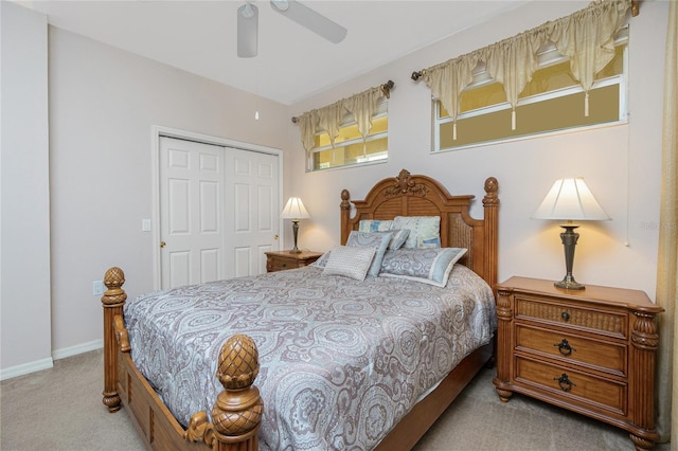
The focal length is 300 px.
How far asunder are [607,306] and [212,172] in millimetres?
3737

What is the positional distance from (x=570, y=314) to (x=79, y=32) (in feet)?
14.3

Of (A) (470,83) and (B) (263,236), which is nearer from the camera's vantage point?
(A) (470,83)

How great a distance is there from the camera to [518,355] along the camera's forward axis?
1917 millimetres

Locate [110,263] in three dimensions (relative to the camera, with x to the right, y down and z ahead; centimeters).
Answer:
(-217, 36, 287)

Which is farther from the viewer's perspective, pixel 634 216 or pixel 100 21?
pixel 100 21

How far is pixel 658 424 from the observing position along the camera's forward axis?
1613mm

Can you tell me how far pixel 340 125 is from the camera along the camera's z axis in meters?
3.71

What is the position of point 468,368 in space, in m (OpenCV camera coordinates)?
(0.84, 0.93, 1.96)

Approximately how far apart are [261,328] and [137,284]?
8.24 feet

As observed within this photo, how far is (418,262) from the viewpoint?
218 centimetres

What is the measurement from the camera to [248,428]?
0.72 meters

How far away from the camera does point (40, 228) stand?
2.44m

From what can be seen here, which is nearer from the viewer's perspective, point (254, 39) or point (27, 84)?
point (254, 39)

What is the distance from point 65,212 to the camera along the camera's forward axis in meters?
2.63

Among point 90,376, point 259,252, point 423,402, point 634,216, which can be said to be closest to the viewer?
point 423,402

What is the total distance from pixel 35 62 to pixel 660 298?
462cm

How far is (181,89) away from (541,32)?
339 cm

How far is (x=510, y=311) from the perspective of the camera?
194cm

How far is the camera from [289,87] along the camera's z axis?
3797mm

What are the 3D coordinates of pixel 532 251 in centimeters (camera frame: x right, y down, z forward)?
(147, 20, 230)

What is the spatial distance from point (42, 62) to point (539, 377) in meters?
4.30

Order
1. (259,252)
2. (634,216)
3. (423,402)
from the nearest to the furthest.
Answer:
(423,402)
(634,216)
(259,252)
